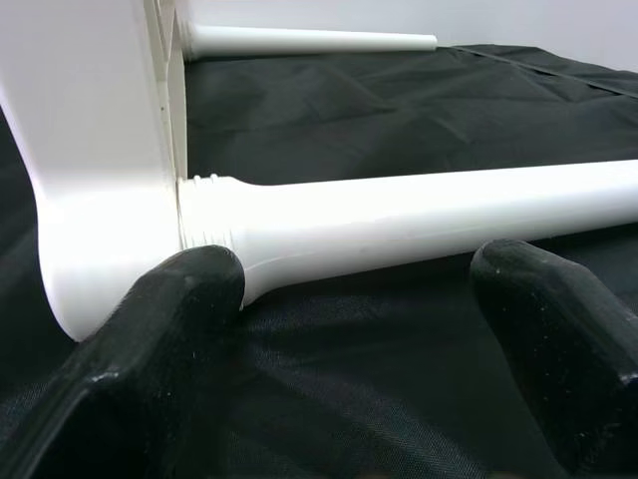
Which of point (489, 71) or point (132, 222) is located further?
point (489, 71)

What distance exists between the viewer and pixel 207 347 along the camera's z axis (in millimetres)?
77

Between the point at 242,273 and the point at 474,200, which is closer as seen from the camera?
the point at 242,273

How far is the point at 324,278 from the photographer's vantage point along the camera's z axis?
139mm

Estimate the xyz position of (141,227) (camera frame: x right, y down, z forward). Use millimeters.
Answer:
(-48, -3, 108)

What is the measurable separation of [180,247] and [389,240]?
2.58 inches

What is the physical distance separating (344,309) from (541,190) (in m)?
0.099

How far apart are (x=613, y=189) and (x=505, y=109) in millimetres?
208

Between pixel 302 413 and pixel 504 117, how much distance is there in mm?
319

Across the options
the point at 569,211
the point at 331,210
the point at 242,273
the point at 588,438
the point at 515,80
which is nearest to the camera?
the point at 588,438

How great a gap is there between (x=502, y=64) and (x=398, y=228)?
1.585 feet

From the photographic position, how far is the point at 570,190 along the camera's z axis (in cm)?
16.9

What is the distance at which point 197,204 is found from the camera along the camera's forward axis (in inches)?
4.53

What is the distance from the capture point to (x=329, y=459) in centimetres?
9.7

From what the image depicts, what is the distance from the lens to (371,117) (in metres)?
0.329

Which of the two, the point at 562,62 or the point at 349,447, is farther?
the point at 562,62

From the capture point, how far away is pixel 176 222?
4.38 inches

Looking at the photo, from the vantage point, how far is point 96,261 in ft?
0.343

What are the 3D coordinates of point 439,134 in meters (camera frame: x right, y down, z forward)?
(0.087, -0.077, 0.298)

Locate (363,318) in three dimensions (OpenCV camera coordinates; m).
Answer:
(0.014, 0.026, 0.131)

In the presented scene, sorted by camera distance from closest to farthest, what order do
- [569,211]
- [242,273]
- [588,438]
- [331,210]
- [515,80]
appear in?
[588,438]
[242,273]
[331,210]
[569,211]
[515,80]

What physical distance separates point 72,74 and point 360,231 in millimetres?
89

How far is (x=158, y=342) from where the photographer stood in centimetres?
6.0
